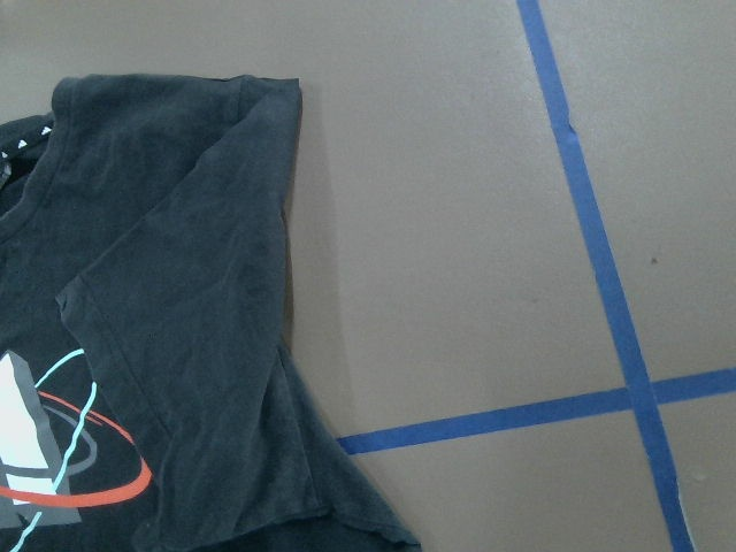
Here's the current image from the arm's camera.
1. Seen from the camera, which is farther off, point [683, 257] or point [165, 116]? Reply in plain English.
point [165, 116]
2. I want the depth gap: how far behind point [621, 386] is point [91, 347]? No need to be exact. Reply in plain English.
That's about 0.09 meters.
